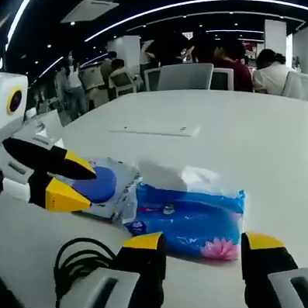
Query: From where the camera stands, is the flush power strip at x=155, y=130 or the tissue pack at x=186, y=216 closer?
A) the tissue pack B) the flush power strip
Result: A) the tissue pack
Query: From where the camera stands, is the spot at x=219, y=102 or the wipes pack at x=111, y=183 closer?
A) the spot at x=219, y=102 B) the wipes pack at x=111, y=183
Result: B) the wipes pack at x=111, y=183
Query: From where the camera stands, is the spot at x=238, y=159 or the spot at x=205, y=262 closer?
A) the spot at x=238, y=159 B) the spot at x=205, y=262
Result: B) the spot at x=205, y=262
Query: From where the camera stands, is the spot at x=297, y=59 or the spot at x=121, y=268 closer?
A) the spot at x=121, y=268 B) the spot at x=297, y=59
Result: A) the spot at x=121, y=268
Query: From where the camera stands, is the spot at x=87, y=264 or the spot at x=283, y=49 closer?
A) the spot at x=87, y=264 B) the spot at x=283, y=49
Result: A) the spot at x=87, y=264
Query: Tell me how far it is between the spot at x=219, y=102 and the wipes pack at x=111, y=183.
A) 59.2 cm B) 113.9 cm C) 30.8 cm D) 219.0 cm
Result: A) 59.2 cm
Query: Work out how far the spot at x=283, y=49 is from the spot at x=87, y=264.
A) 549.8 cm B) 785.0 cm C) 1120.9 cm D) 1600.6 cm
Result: A) 549.8 cm
